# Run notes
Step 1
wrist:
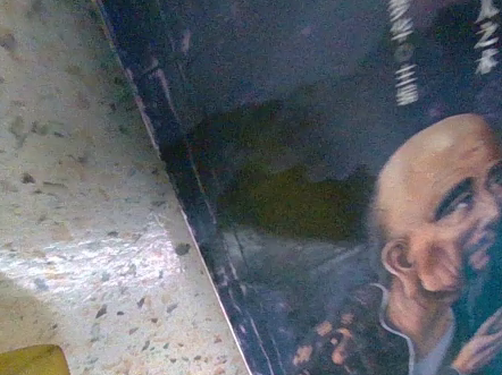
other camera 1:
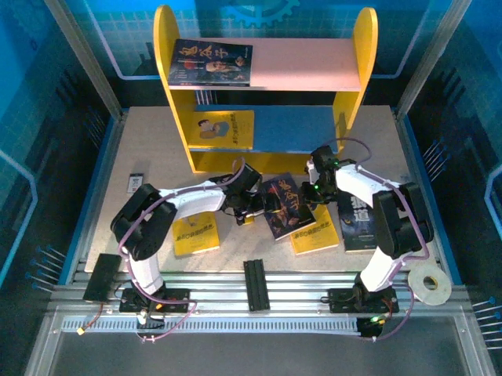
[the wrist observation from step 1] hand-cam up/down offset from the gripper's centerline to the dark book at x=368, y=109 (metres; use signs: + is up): 0.050
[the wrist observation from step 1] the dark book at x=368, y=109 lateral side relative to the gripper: right
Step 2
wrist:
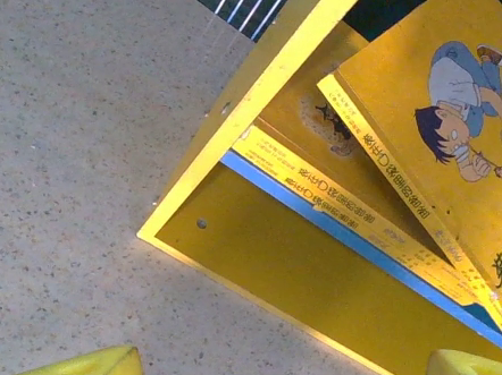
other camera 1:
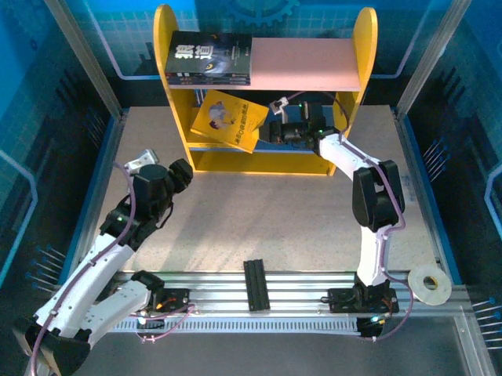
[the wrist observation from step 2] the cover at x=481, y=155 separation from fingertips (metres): 0.221
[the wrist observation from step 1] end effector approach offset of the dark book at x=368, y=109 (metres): 0.023
